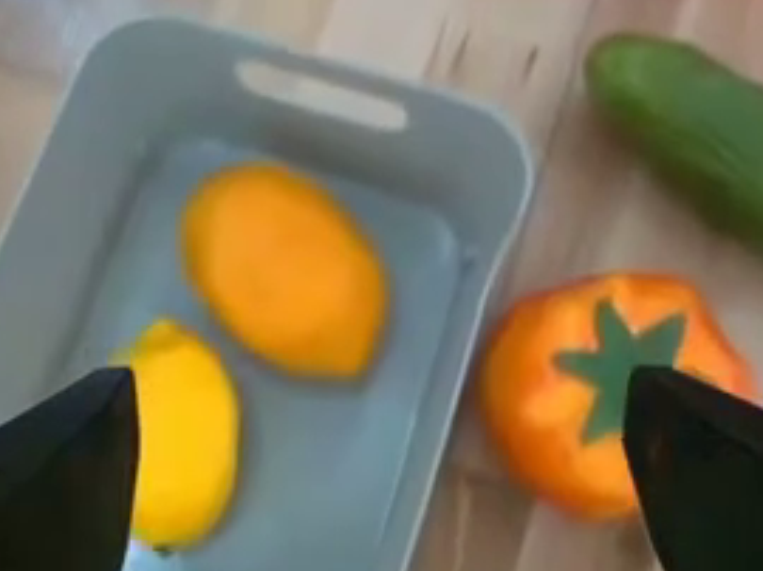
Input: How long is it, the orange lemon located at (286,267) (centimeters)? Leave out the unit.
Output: 7.7
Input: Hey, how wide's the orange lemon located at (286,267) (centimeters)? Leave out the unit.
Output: 5.3
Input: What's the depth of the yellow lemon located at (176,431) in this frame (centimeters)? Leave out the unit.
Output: 27.6
